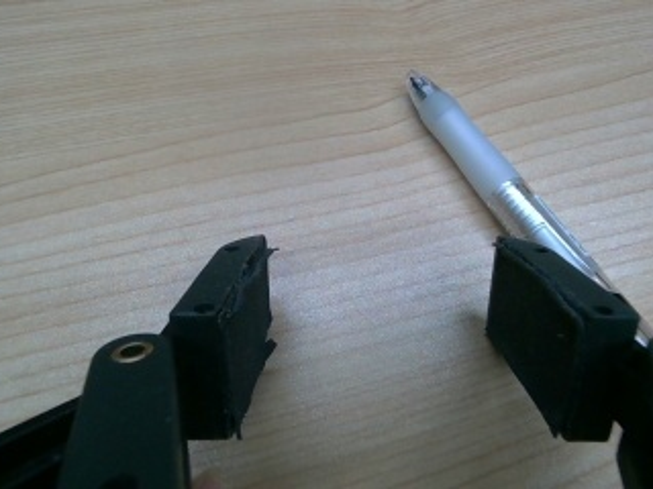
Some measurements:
Input: Let me know the depth of the surface at (x=603, y=316).
Output: 64 millimetres
Input: Depth of the surface at (x=92, y=341) from the viewer?
Output: 108 millimetres
Input: At what distance from the camera does the surface at (x=411, y=333) appear?
Output: 107 millimetres
Input: Please report the distance between the lens and the pen at (x=474, y=161).
Output: 126 millimetres
Input: How far does the camera sit from the surface at (x=529, y=353)?
Output: 79 millimetres
